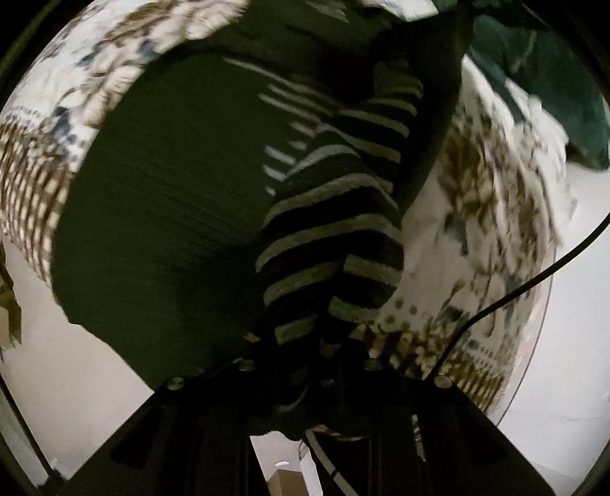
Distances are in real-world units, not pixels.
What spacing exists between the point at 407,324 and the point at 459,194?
171 mm

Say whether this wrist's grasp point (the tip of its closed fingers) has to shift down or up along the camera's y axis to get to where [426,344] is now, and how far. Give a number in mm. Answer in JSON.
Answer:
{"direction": "down", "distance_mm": 64}

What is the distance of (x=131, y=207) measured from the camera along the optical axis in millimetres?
150

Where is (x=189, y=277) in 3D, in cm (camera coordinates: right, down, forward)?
(-9.0, 1.6, 16.4)

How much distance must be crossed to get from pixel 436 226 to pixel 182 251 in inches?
9.72

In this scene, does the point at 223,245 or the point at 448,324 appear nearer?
the point at 223,245

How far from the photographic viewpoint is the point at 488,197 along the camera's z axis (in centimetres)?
25.0

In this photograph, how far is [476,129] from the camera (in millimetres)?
249

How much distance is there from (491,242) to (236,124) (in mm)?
344

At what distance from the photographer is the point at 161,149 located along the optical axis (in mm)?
156

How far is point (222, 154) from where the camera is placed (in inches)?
6.65

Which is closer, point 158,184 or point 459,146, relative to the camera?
point 158,184

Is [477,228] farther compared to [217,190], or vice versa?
[477,228]

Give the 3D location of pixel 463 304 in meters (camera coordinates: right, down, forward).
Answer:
(0.196, 0.059, 0.238)

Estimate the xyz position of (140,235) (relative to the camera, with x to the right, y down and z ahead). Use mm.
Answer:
(-133, -18, 153)

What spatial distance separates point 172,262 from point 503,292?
417 millimetres

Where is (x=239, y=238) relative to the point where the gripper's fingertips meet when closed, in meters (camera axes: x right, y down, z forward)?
(-0.050, -0.049, 0.042)

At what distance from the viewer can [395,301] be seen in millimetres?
212

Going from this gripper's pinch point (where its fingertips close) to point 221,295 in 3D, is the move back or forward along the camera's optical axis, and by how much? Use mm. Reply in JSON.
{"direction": "forward", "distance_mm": 38}

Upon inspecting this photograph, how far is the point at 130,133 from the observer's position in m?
0.146

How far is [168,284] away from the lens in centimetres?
15.9

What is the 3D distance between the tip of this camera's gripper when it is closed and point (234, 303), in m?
0.068

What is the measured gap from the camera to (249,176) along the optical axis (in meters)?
0.174

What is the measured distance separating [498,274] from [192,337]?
0.385 meters

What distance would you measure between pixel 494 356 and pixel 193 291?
418mm
